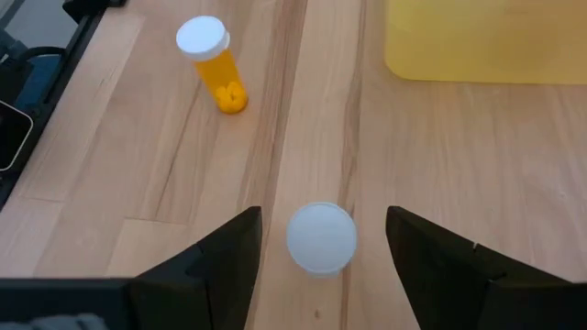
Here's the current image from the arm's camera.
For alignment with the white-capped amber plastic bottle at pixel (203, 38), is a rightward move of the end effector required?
nope

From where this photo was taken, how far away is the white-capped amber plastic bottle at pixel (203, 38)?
approximately 6.0 in

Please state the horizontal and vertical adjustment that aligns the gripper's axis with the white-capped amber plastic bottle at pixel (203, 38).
left by 2.3 in, then up by 2.5 in

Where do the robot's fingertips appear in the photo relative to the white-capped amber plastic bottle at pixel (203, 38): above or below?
below

